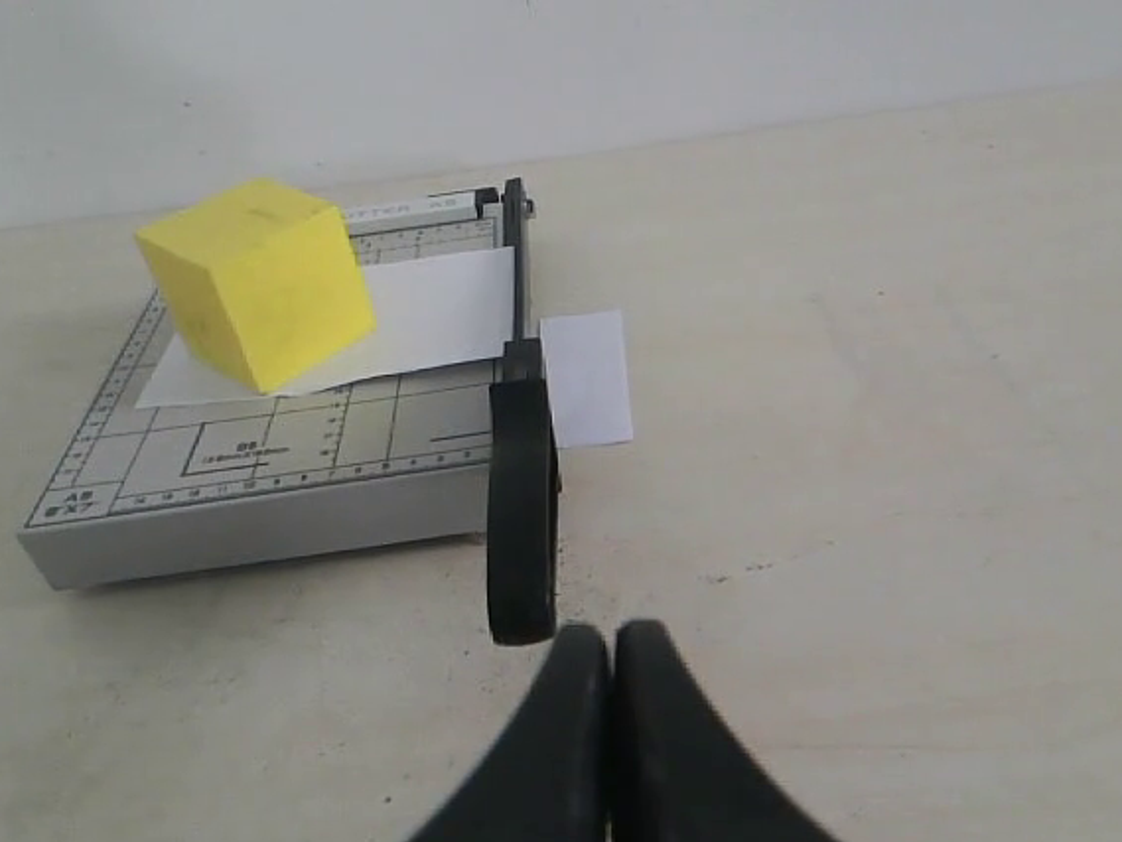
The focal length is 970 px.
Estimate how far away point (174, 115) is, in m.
0.639
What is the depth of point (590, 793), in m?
0.084
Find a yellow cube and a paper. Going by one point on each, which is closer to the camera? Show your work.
Yellow cube: pixel (255, 267), depth ~ 38.3 cm
Paper: pixel (444, 306), depth ~ 44.7 cm
Compare the depths: 38.3 < 44.7
Answer: yellow cube
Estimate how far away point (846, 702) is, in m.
0.304
